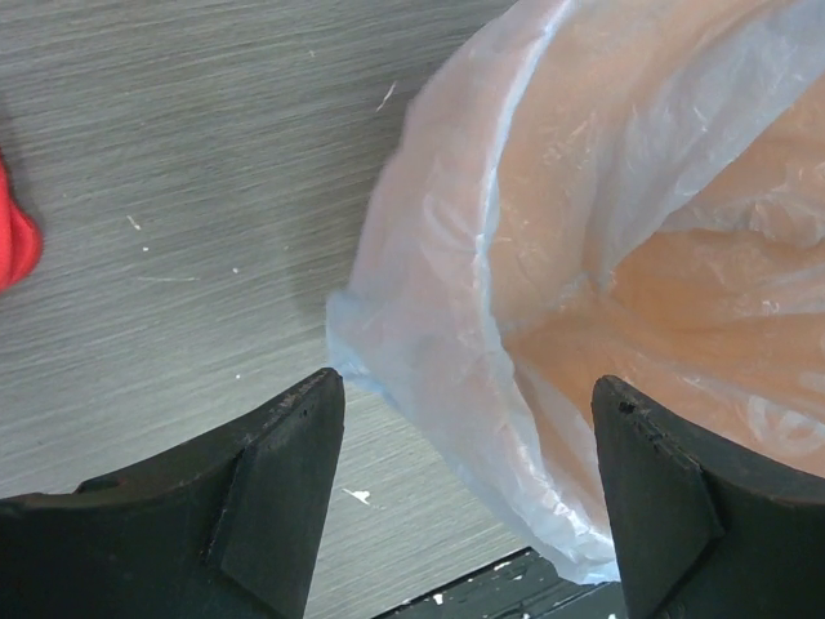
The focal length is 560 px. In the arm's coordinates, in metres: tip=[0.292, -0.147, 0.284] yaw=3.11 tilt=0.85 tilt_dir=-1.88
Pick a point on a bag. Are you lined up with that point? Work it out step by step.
Bag: at (723, 277)
Where the gripper would land if lowered vertically: (362, 313)
Error right in the picture ≈ 0.192 m
Error up in the picture ≈ 0.026 m
Picture right, in the arm's axes = (cos(yaw), sin(yaw)) = (cos(3.11), sin(3.11)) = (-1.000, 0.032)
Picture up, in the arm's axes = (-sin(yaw), cos(yaw)) = (-0.032, -1.000)
Move = error right · picture right + error up · picture up = 0.192 · (-1.000, 0.032) + 0.026 · (-0.032, -1.000) = (-0.193, -0.020) m
Target = tip + move = (0.292, -0.147) + (-0.193, -0.020) = (0.099, -0.167) m
Length of the move = √((-0.193)² + (-0.020)²) = 0.194 m
Lined up (within 0.02 m)? 0.194 ≥ 0.02, so no
